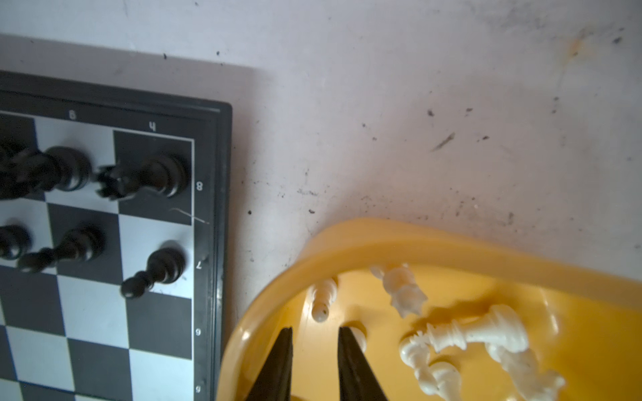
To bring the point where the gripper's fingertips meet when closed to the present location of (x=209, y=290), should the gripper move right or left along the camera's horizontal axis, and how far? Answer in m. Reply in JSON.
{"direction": "left", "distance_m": 0.050}

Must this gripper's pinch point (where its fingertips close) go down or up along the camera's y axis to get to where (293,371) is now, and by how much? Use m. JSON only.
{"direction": "down", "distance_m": 0.039}

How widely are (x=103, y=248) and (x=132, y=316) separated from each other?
0.04m

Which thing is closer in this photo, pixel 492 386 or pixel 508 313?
pixel 508 313

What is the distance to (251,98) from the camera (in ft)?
0.35

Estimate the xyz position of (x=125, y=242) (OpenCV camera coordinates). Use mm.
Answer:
(-90, 13, 106)

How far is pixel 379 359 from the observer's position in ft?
0.42

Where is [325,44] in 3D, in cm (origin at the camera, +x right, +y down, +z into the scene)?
(0.5, -7.0, 10.0)

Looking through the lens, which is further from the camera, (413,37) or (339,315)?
(339,315)

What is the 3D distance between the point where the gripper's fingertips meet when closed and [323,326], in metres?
0.03

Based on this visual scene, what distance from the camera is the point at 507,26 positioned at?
9.4cm

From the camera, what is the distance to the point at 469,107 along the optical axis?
3.99 inches

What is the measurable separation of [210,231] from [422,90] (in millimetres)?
113

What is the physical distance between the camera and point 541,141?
0.335ft

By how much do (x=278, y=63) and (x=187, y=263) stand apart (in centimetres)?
9.7

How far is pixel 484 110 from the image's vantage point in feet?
0.33

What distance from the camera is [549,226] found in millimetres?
110

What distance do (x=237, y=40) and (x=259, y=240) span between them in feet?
0.30

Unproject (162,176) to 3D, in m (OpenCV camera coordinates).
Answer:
(-0.059, -0.013, 0.088)

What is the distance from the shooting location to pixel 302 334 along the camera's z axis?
0.13m

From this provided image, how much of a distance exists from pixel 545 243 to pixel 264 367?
0.14 metres

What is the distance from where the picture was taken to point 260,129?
11.0 cm

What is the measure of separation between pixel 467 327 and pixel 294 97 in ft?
0.44

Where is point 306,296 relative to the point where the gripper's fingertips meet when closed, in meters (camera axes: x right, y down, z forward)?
(-0.004, -0.007, 0.028)
